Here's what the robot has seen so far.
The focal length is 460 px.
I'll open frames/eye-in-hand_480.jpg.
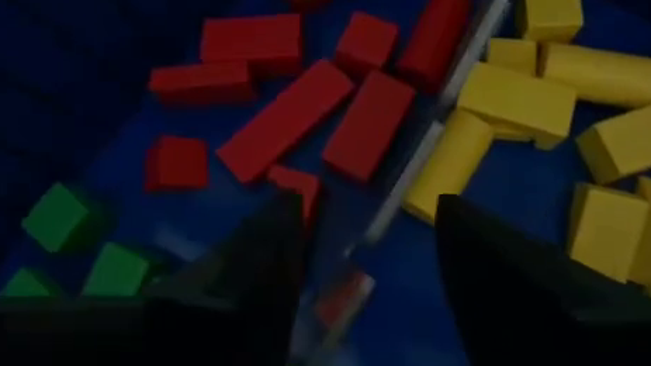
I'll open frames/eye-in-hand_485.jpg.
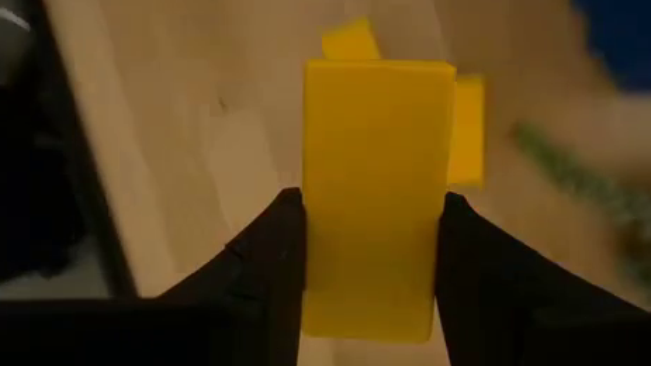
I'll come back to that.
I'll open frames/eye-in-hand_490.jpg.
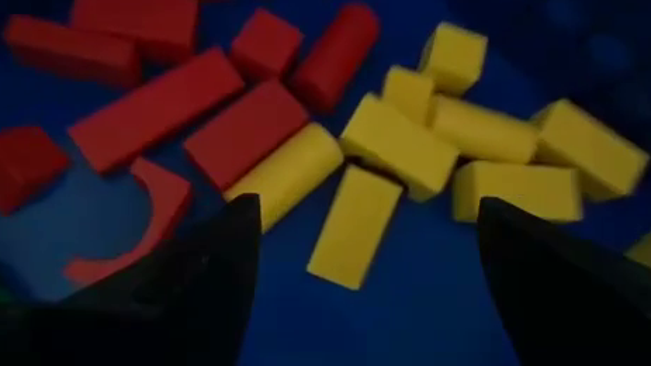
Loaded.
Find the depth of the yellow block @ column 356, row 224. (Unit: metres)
About 0.238 m.
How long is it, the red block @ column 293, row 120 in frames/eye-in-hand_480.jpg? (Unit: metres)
0.090 m or so.
